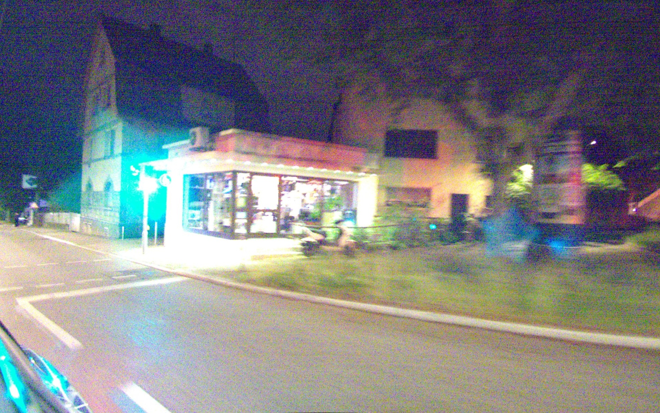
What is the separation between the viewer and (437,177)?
15261 millimetres

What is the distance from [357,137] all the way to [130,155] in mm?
13202

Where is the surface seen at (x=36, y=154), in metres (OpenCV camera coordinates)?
(-35.20, -5.99, 41.84)

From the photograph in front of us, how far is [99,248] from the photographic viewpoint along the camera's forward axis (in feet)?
49.2

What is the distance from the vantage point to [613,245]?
12.2 metres

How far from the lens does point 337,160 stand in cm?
1306

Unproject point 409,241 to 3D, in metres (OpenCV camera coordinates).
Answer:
(2.97, 1.22, 12.07)

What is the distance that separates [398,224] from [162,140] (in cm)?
1559

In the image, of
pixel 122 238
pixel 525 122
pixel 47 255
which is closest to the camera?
pixel 47 255

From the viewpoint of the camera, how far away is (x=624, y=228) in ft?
57.1

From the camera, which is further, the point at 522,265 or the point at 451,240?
the point at 451,240

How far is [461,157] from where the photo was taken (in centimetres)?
1532

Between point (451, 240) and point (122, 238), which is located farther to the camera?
point (122, 238)

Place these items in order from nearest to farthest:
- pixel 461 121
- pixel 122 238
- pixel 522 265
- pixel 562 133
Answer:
pixel 522 265 < pixel 461 121 < pixel 562 133 < pixel 122 238

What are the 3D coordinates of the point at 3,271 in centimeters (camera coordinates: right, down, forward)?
(-858, 170, 916)

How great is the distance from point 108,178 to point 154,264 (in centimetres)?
1365

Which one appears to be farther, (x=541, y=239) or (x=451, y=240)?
(x=451, y=240)

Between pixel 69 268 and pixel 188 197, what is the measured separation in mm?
5122

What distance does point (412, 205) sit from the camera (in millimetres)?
13348

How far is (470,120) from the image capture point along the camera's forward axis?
678 centimetres

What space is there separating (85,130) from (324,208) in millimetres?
22235

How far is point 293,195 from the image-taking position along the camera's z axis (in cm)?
1652

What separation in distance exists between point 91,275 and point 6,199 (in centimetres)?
6383
